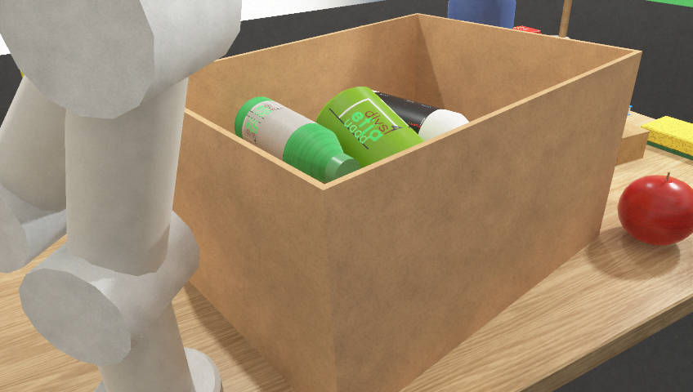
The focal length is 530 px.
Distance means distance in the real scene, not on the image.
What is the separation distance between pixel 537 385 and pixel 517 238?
0.419 feet

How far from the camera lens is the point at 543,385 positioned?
461 mm

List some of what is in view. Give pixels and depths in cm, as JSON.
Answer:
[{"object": "bottle", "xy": [293, 140], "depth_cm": 47.3}]

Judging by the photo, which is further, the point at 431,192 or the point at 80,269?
the point at 431,192

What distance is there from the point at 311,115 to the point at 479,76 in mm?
219

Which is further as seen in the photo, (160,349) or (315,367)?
(315,367)

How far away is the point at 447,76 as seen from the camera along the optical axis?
71.6 centimetres

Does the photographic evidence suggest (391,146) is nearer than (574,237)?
Yes

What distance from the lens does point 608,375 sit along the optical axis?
47.86 inches

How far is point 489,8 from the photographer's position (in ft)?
2.199

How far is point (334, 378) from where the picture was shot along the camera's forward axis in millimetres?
382

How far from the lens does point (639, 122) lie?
92.3 cm

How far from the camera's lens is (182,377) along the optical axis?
0.396m

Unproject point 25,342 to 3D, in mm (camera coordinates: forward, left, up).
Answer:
(515, 311, -142)

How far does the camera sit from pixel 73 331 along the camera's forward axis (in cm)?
33.1

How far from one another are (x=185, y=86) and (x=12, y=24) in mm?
78

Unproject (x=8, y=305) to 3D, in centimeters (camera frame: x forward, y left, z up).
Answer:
(56.4, 35.9, -11.7)

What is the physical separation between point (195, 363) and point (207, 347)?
2.47 inches
